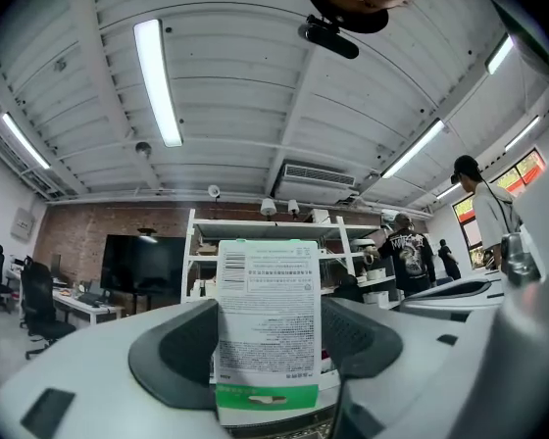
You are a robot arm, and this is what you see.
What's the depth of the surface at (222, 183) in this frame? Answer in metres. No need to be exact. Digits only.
2.6
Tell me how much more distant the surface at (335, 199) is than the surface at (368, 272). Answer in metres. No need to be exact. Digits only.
0.8
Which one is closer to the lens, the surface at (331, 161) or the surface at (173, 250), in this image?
surface at (173, 250)
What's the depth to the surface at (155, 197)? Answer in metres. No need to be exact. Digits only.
2.1
